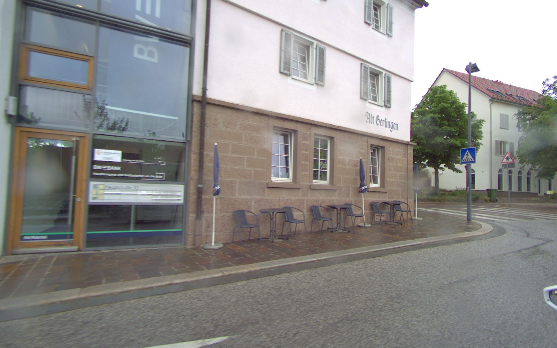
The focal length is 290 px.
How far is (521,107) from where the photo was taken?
92.3 ft

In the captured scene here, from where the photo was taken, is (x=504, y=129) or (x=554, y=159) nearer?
(x=554, y=159)

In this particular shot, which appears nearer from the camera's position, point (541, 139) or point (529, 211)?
point (529, 211)

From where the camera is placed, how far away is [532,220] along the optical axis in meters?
11.0

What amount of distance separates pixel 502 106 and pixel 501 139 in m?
3.60

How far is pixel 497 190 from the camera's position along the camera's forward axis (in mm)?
32266

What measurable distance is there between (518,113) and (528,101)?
9410 mm

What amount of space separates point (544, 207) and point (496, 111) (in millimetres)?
20948

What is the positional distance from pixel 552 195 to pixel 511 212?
17678mm

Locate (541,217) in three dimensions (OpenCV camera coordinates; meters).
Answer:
(11.05, 1.67, 12.09)

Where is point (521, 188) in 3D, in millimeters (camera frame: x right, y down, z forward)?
(28602, 1450, 33940)

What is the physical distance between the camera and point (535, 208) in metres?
16.1

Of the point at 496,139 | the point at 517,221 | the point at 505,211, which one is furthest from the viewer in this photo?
the point at 496,139

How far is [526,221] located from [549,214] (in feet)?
11.7

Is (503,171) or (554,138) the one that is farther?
(503,171)

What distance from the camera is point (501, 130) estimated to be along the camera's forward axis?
3282 cm

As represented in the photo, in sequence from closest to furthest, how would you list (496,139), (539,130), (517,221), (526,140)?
1. (517,221)
2. (539,130)
3. (526,140)
4. (496,139)

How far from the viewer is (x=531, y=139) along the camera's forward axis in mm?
17879

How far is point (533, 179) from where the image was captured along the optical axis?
114ft

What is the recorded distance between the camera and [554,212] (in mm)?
13901

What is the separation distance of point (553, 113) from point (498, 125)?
66.1 ft

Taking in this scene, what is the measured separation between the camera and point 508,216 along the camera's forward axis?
12.3m

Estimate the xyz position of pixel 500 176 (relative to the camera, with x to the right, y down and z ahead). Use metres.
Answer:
(25.11, 0.03, 32.56)
